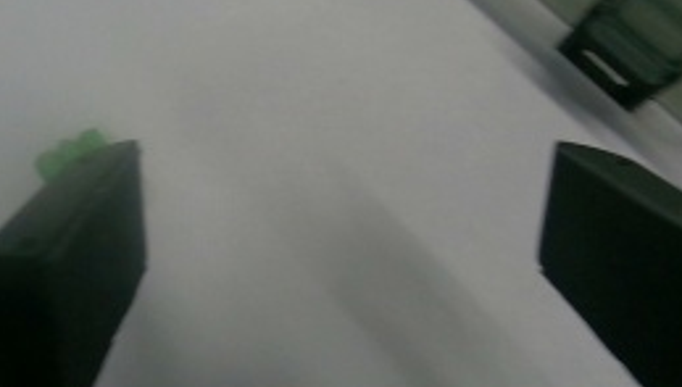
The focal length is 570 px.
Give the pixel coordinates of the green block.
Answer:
(64,154)

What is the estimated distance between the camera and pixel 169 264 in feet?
0.498

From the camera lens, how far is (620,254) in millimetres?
82

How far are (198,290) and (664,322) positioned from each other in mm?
109

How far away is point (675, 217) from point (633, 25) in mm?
82

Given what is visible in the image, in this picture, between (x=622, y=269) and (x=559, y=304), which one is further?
(x=559, y=304)

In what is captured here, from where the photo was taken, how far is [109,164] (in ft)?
0.286

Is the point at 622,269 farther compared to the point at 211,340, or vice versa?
the point at 211,340

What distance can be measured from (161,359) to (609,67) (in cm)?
13.8

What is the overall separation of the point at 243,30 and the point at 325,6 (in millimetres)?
26

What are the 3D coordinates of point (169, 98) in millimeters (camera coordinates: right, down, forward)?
(-50, -28, 162)

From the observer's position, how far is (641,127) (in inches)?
6.49

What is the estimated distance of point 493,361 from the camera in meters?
0.150

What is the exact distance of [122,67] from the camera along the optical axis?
0.535ft

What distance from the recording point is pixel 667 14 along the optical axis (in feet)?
0.433

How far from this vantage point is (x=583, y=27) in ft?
0.486

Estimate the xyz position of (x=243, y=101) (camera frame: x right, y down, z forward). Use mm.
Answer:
(-28, -27, 162)
